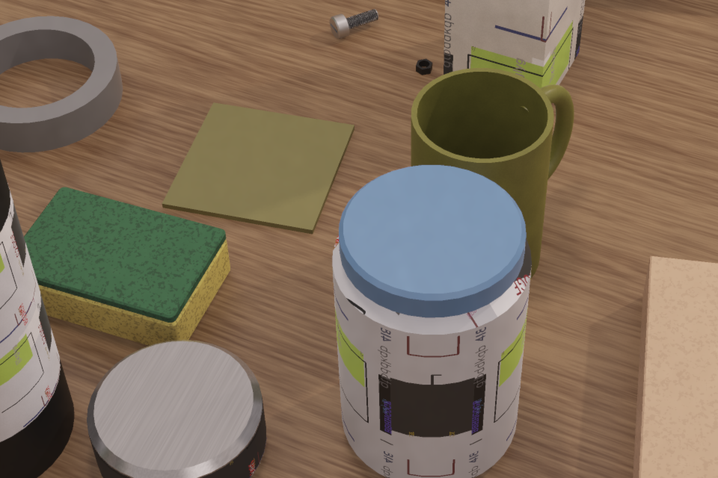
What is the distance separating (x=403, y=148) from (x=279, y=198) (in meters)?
0.09

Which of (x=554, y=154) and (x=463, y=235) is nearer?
(x=463, y=235)

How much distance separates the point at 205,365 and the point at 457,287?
0.546 feet

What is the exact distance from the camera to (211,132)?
0.85 m

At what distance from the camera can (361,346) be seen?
60.8cm

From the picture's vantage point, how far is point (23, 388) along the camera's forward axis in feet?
2.10

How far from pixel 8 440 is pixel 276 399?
0.14m

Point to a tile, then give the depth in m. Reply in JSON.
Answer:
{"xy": [260, 168], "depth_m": 0.824}

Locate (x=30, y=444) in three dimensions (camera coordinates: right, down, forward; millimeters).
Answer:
(-158, 99, 664)

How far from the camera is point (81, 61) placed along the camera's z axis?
35.36 inches

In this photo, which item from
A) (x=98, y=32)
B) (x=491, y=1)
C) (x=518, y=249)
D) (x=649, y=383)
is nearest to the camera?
(x=518, y=249)

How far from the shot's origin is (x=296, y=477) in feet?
2.23

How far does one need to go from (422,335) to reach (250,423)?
120 mm

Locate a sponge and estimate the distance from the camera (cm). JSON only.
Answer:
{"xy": [125, 267], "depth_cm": 73.4}

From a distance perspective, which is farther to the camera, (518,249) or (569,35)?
(569,35)

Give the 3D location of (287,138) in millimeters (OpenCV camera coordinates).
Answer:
(-43, -61, 841)

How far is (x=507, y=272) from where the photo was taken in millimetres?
579

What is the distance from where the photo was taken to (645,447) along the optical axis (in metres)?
0.65

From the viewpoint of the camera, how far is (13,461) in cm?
66.3
